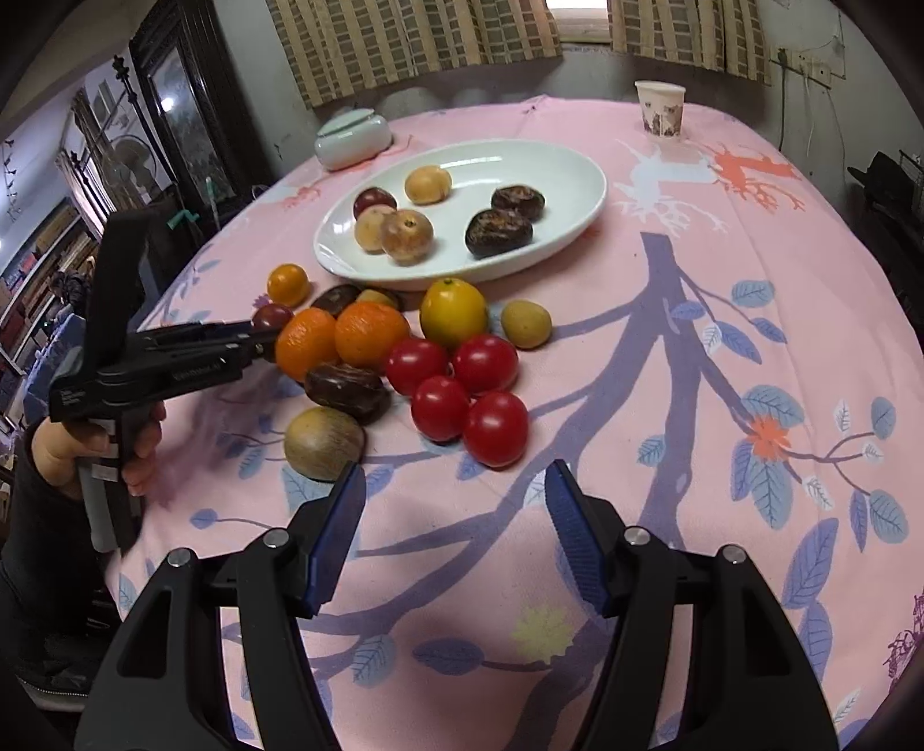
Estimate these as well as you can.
[request] Which of the red tomato near (495,431) or the orange-yellow fruit near (367,332) is the shorter distance from the camera?
[reply] The red tomato
[request] Can you estimate how wide the red tomato near (495,431) actually is?
[reply] Approximately 27 millimeters
